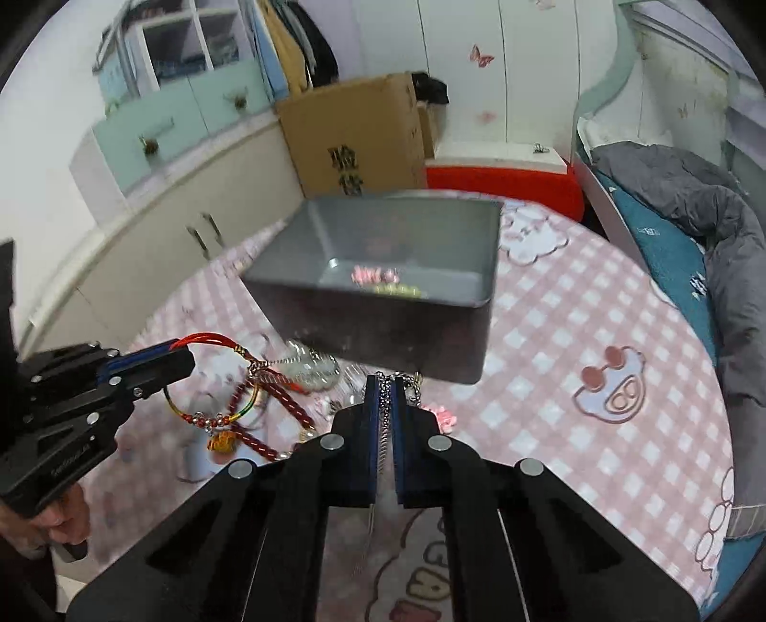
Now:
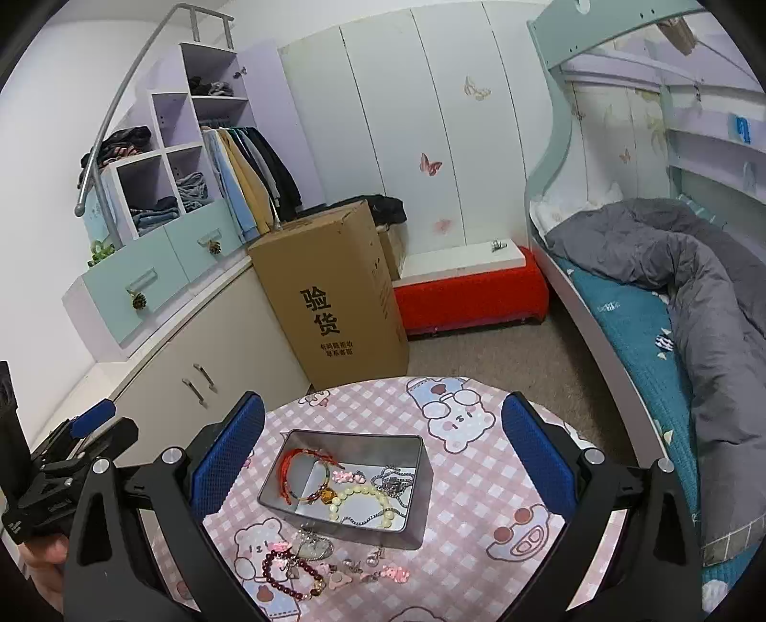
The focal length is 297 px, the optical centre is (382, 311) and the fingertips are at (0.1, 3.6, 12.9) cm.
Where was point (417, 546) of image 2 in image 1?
[474, 378]
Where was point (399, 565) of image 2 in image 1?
[442, 405]
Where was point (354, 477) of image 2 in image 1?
[385, 276]
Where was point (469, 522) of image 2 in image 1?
[548, 353]
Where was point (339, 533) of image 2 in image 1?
[353, 350]
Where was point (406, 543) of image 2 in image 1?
[459, 367]
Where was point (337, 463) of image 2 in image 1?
[361, 261]
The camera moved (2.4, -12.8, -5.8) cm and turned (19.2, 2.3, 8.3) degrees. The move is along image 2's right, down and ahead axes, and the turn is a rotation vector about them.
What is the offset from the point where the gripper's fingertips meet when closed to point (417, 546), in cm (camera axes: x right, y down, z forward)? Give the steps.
Same point in image 1: (474, 378)
Lens distortion: too large to triangulate
Depth ≈ 19.7 cm
Right of the camera ≈ 3.1 cm
Down from the camera ≈ 20.5 cm
Offset = (right, down, depth) − fingertips = (3.1, 20.5, 19.7) − (0.1, 3.6, 12.9) = (3.0, 16.9, 6.8) cm
Is that point where the fingertips would close? no
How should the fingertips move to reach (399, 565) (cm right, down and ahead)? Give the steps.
Same point in image 1: (442, 405)
Lens distortion: large, but it mostly cancels out here
Corrected for the turn = (442, 405) rotated by (-19.2, -2.3, -8.3) degrees = (463, 519)
Parallax in x = 463 − 399 = 64 px
Pixels from centre = 463 − 382 = 81 px
Depth = (focal length × move right − pixels from centre × move ahead) ÷ parallax = (297 × 2.4 − 81 × (-5.8)) ÷ 64 = (712.8 − (-469.8)) ÷ 64 = 1182.6 ÷ 64 = 18.5 cm
Right of the camera ≈ 1.5 cm
Down from the camera ≈ 21.9 cm
Offset = (right, down, depth) − fingertips = (1.5, 21.9, 18.5) − (0.1, 3.6, 12.9) = (1.4, 18.3, 5.6) cm
Is that point where the fingertips would close? no
